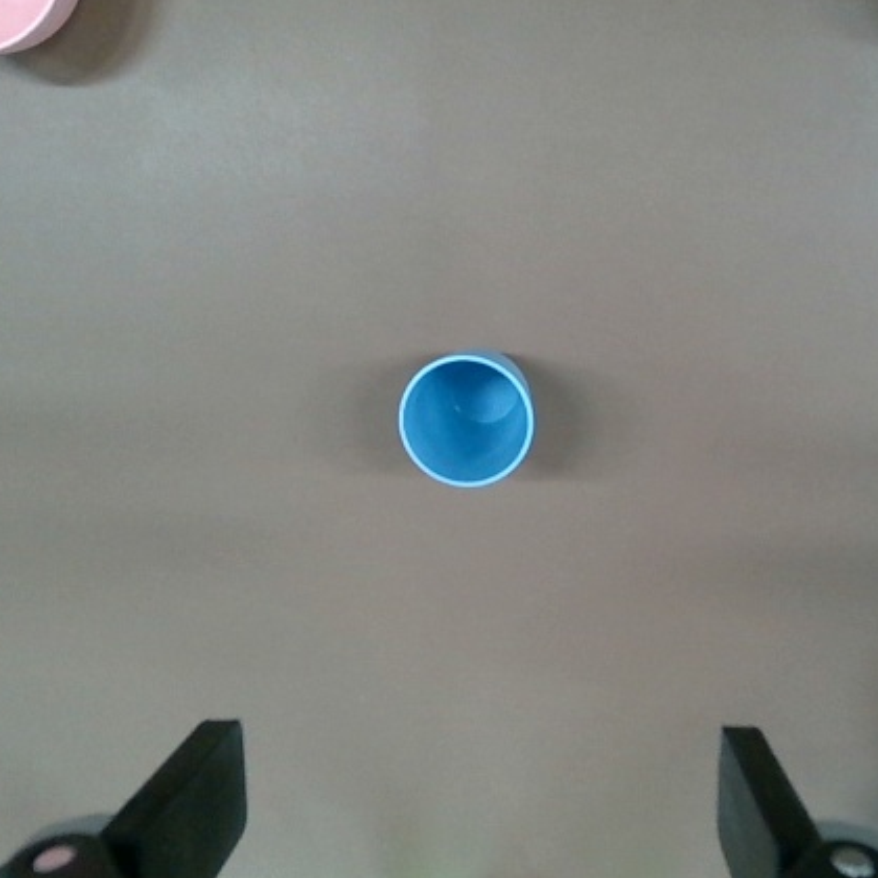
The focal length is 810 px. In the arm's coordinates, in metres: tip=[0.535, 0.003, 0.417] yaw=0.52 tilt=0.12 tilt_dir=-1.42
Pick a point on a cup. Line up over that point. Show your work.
Cup: pixel (465, 410)
Going straight down, the gripper lands at: (547, 400)
Offset right in the picture ≈ -0.058 m
Offset up in the picture ≈ -0.007 m
Picture right, in the arm's axes = (cos(yaw), sin(yaw)) = (cos(0.52), sin(0.52)) = (0.868, 0.497)
Picture up, in the arm's axes = (-sin(yaw), cos(yaw)) = (-0.497, 0.868)
Move = offset right × picture right + offset up × picture up = -0.058 × (0.868, 0.497) + (-0.007) × (-0.497, 0.868) = (-0.047, -0.035) m
Goal = tip + move = (0.535, 0.003) + (-0.047, -0.035) = (0.488, -0.032) m
Length of the move = √((-0.047)² + (-0.035)²) = 0.059 m
Lined up already (within 0.02 m)? 0.059 ≥ 0.02, so no
